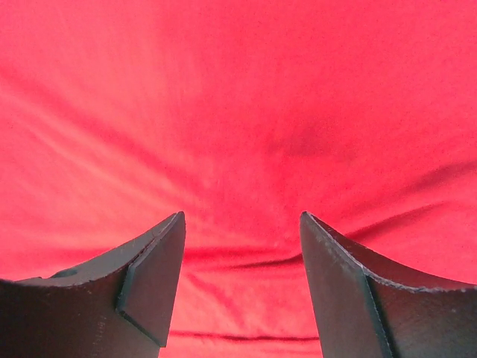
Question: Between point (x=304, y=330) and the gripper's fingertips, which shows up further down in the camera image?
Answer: point (x=304, y=330)

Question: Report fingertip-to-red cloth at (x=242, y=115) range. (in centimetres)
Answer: 7.2 centimeters

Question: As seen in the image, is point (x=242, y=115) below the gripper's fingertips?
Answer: no

